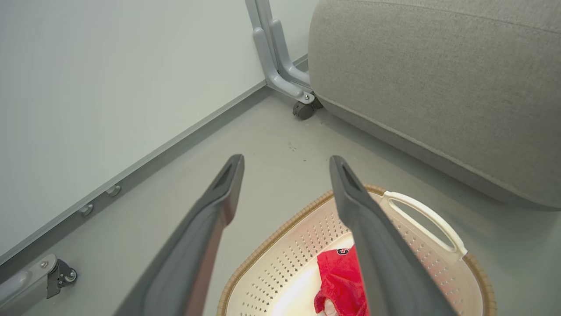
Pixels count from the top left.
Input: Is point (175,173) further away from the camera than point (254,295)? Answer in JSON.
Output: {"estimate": true}
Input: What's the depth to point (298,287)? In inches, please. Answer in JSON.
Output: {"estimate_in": 15.2}
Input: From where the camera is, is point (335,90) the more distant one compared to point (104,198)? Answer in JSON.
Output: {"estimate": false}
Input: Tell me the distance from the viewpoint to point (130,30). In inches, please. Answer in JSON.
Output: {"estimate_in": 17.5}
